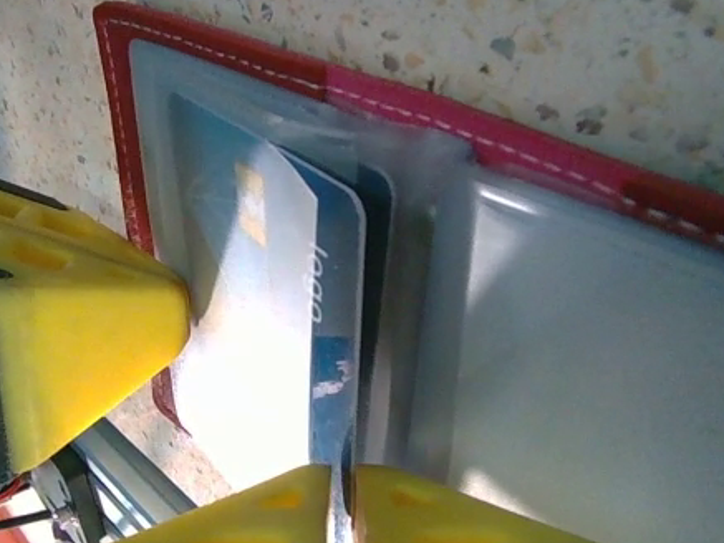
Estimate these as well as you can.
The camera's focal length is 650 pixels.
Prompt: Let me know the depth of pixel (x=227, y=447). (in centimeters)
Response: 14.7

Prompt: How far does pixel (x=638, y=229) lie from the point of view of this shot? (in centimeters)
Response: 6.5

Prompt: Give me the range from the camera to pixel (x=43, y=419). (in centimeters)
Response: 10.6

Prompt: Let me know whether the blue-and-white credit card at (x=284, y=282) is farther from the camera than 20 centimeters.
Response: no

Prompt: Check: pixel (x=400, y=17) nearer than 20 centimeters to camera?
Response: yes

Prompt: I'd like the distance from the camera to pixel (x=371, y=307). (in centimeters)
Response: 9.4

